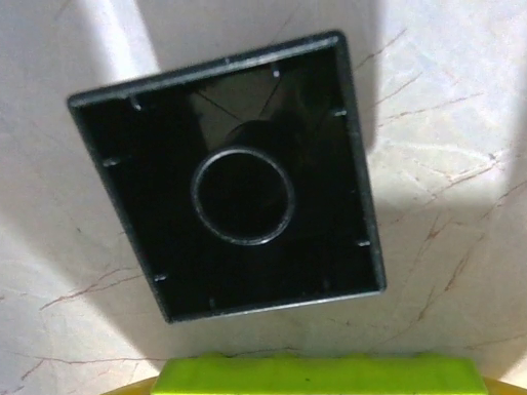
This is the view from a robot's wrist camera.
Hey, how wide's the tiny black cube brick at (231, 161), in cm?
3.1 centimetres
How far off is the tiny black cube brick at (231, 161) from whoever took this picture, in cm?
4.8 centimetres
